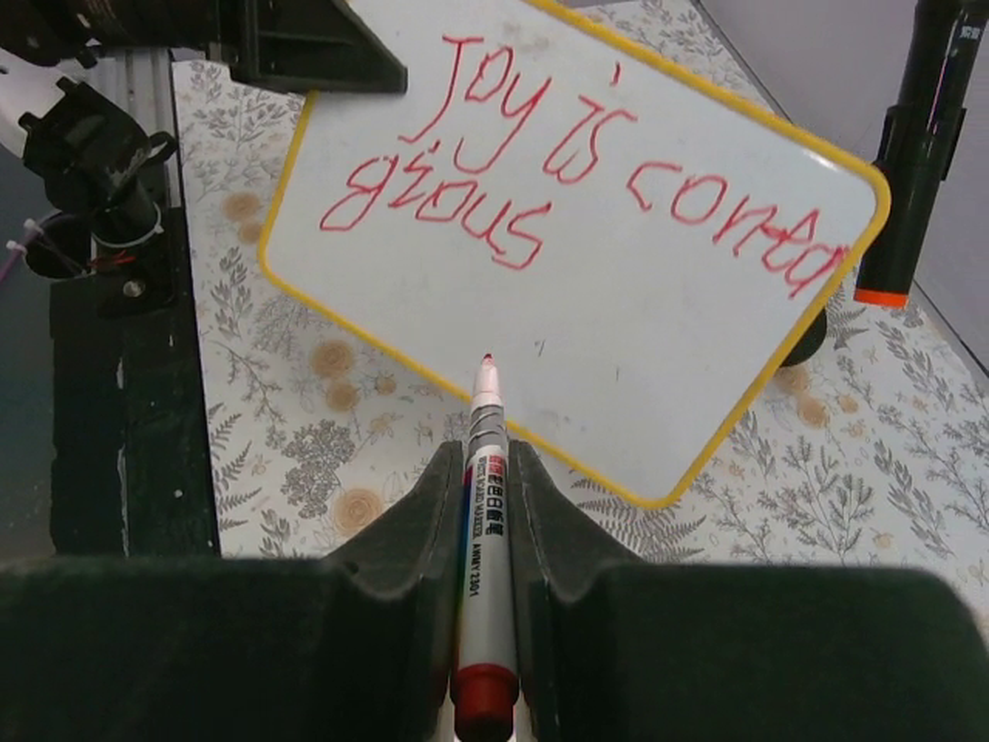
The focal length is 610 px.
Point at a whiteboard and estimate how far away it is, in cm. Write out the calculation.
Location: (567, 209)
Endpoints: (342, 94), (784, 353)
Apparent span = √((784 − 342)² + (353 − 94)²) = 512 px
True span ≈ 27.7 cm
Distance = focal length × true span / apparent span = 610 × 27.7 / 512 = 33.0 cm
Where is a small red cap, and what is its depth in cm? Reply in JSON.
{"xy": [486, 687], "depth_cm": 8.0}
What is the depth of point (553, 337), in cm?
33.9
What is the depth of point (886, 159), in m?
0.403
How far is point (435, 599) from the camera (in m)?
0.070
